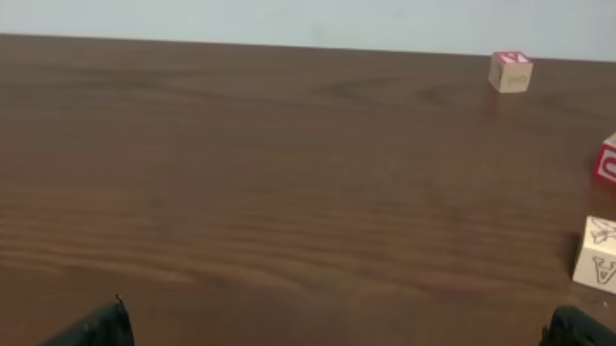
Camera-to-pixel x=176, y=111 range? (in mm) Return JSON.
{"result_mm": 497}
Find the distance between pixel x=391, y=226 and pixel x=520, y=200. (in mm) Return JSON.
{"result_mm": 98}
is pixel x=401, y=307 closer than 700 mm to the camera
Return JSON.
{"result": true}
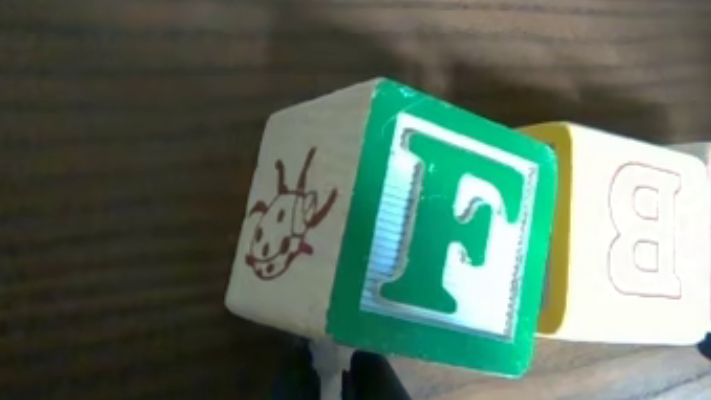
Camera-to-pixel x=103, y=327 range? (in mm) Return JSON.
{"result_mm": 91}
Find the distance between pixel x=544, y=200 and pixel x=630, y=392. (in mm) Return JSON.
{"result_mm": 76}
